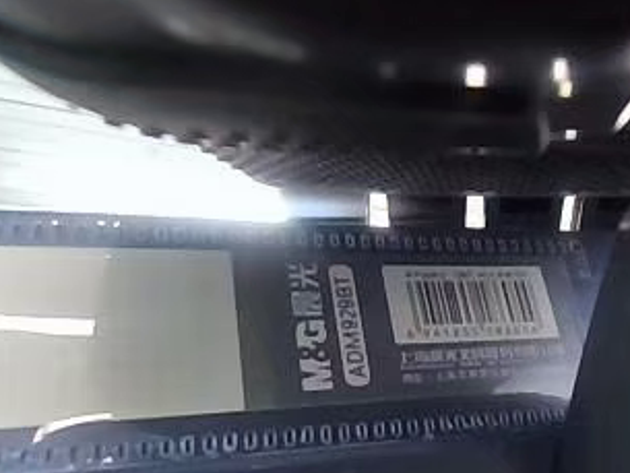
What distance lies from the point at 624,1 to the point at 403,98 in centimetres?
1.8

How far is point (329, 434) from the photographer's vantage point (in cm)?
6.3

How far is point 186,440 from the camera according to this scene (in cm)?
6.4

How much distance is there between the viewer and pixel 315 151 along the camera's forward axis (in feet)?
0.18

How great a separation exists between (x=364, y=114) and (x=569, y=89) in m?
0.02

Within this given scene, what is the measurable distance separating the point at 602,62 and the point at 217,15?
0.094 feet

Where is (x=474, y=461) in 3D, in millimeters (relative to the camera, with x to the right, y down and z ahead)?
(16, 24, 62)

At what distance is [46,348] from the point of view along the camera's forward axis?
0.240ft

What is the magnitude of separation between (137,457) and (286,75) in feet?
0.13

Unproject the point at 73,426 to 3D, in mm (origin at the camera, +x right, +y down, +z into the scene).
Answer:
(-23, 19, 66)

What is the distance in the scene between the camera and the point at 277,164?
0.203 ft

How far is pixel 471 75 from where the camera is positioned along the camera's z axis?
0.159 feet

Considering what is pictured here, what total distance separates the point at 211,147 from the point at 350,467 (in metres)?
0.03

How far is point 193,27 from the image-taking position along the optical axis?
0.05 meters

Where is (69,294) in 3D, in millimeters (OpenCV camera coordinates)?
(-27, 7, 78)

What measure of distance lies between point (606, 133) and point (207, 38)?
3.1cm

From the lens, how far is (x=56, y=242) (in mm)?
83

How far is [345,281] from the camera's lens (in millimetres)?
80
